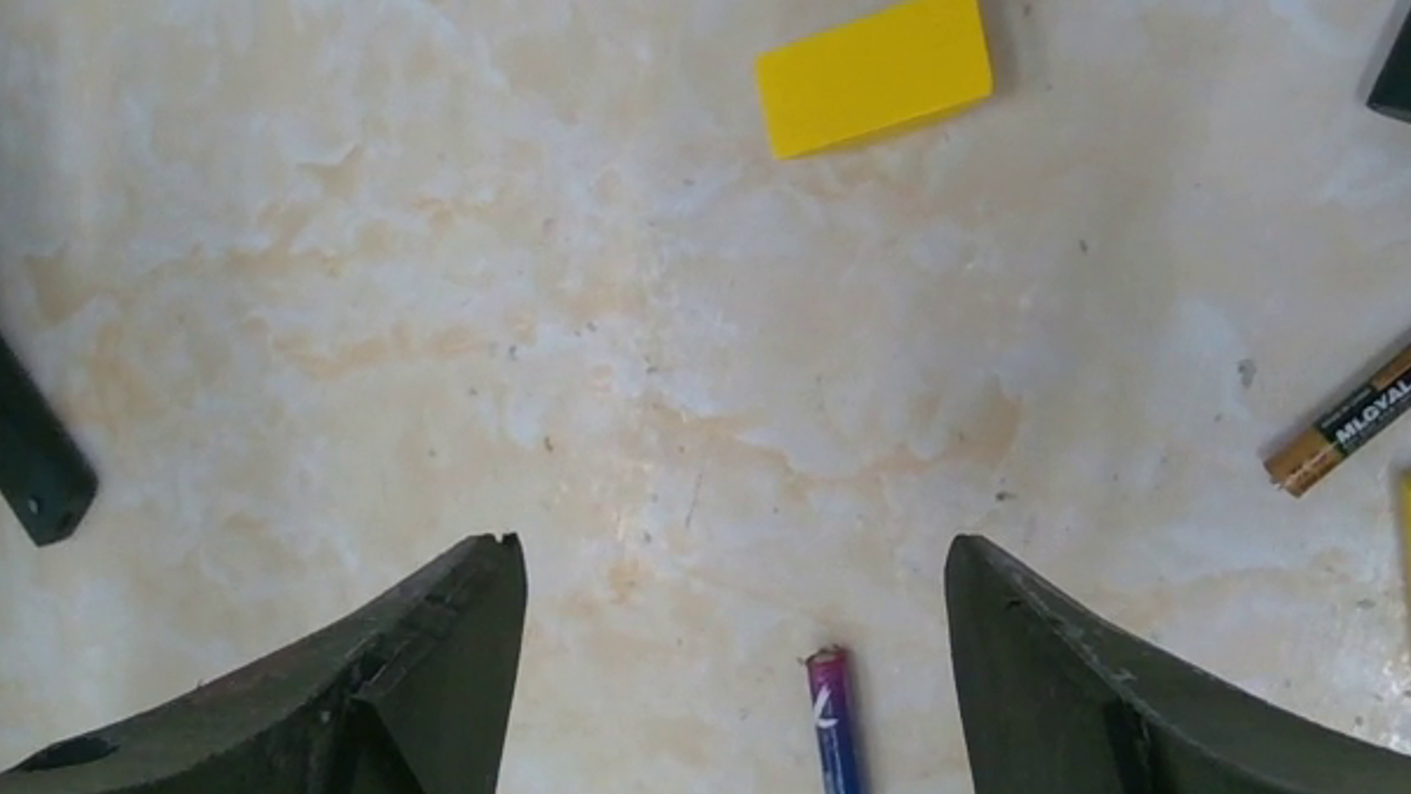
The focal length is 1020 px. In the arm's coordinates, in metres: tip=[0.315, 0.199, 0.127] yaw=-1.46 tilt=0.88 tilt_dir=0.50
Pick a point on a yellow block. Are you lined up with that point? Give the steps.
Yellow block: at (881, 73)
Where the gripper would land if lowered straight down: (923, 468)
Error right in the picture ≈ -0.005 m
Error up in the picture ≈ 0.091 m
Picture right, in the arm's axes = (cos(yaw), sin(yaw)) = (cos(-1.46), sin(-1.46)) = (0.111, -0.994)
Picture up, in the arm's axes = (-sin(yaw), cos(yaw)) = (0.994, 0.111)
Move = error right * picture right + error up * picture up = -0.005 * (0.111, -0.994) + 0.091 * (0.994, 0.111) = (0.090, 0.015) m
Goal = tip + move = (0.315, 0.199) + (0.090, 0.015) = (0.405, 0.214) m
Length of the move = sqrt(0.090^2 + 0.015^2) = 0.091 m
Lined up (within 0.02 m)? 0.091 >= 0.02, so no
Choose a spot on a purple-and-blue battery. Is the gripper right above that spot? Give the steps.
Purple-and-blue battery: at (825, 665)
Where the gripper would land if lowered straight down: (923, 468)
Error right in the picture ≈ -0.023 m
Error up in the picture ≈ -0.052 m
Picture right, in the arm's axes = (cos(yaw), sin(yaw)) = (cos(-1.46), sin(-1.46)) = (0.111, -0.994)
Picture up, in the arm's axes = (-sin(yaw), cos(yaw)) = (0.994, 0.111)
Move = error right * picture right + error up * picture up = -0.023 * (0.111, -0.994) + (-0.052) * (0.994, 0.111) = (-0.054, 0.017) m
Goal = tip + move = (0.315, 0.199) + (-0.054, 0.017) = (0.261, 0.216) m
Length of the move = sqrt((-0.054)^2 + 0.017^2) = 0.057 m
Lined up (within 0.02 m)? 0.057 >= 0.02, so no
